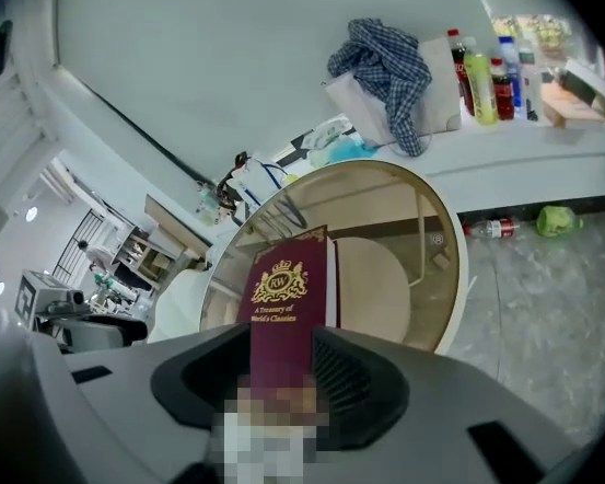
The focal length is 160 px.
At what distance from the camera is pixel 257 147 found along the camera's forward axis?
2.548 feet

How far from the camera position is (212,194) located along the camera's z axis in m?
1.117

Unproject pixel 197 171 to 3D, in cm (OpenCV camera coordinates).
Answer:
(-79.3, -55.3, 106.4)

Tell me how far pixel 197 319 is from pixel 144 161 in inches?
47.19

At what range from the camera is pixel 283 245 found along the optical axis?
26.6 cm

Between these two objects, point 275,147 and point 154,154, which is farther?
point 154,154

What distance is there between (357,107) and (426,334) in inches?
28.42

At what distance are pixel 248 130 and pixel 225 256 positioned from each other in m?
0.626

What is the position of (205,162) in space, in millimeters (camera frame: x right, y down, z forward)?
(-662, -560, 966)

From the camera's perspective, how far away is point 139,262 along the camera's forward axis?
1.597m

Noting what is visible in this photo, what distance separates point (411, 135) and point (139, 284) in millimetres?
3609

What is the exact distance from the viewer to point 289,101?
0.538 m

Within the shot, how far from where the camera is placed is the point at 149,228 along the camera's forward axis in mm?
1957

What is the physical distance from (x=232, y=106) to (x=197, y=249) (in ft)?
5.501

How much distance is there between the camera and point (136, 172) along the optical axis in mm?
814

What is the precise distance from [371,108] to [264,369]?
1.973 feet

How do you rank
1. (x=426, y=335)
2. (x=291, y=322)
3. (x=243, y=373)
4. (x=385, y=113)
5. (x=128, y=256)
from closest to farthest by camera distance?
(x=243, y=373) < (x=291, y=322) < (x=385, y=113) < (x=426, y=335) < (x=128, y=256)

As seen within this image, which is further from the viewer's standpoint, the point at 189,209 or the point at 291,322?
the point at 189,209

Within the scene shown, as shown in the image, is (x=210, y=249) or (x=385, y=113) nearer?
(x=385, y=113)

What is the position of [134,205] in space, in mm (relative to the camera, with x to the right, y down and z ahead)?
(-2091, -486, 1437)

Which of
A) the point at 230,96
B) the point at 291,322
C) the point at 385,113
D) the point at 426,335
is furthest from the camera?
the point at 230,96

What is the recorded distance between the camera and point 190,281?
0.647 metres

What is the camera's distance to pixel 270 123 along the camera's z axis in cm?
64.3
